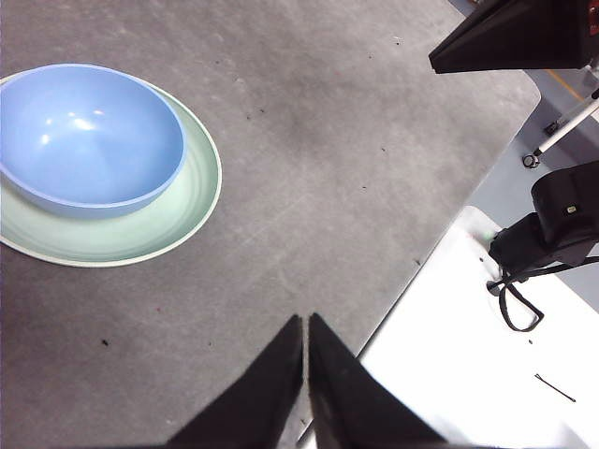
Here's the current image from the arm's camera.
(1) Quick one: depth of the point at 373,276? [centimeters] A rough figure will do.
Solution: 44 centimeters
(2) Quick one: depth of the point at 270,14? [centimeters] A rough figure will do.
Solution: 60 centimeters
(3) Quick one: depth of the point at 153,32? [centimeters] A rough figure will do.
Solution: 48 centimeters
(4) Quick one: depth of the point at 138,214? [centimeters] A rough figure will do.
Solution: 36 centimeters
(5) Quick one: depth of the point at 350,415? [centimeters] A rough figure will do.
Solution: 7 centimeters
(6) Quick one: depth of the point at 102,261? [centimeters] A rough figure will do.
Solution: 32 centimeters
